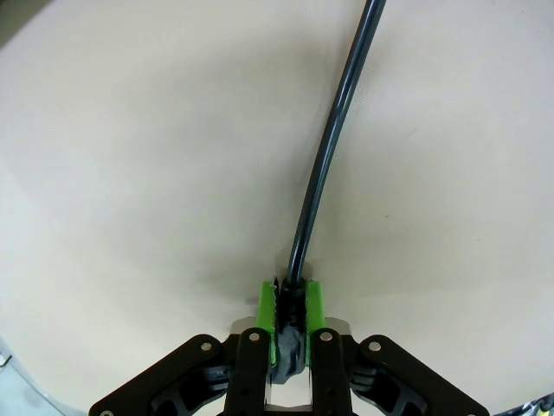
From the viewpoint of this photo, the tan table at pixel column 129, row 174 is six inches away.
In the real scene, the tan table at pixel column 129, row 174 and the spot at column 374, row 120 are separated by five inches, point to point.
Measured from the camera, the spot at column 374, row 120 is five inches away.
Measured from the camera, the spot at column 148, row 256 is seven inches away.
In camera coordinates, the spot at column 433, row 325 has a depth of six inches.
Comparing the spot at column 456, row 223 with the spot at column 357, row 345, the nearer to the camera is the spot at column 357, row 345.
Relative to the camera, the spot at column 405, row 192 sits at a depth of five inches.
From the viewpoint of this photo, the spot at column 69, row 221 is seven inches away.
